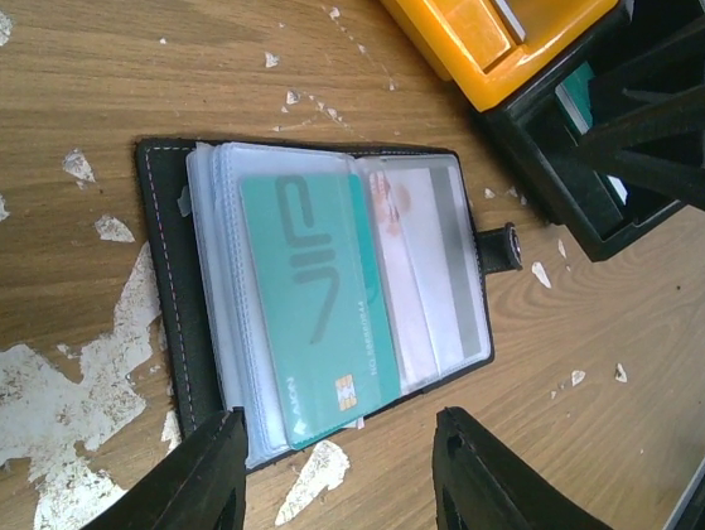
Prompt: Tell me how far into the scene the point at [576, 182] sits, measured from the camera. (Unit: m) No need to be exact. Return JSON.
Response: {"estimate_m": 0.26}

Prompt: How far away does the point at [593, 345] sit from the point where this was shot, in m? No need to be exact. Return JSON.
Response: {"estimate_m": 0.33}

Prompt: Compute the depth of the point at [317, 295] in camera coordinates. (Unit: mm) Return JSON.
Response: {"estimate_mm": 165}

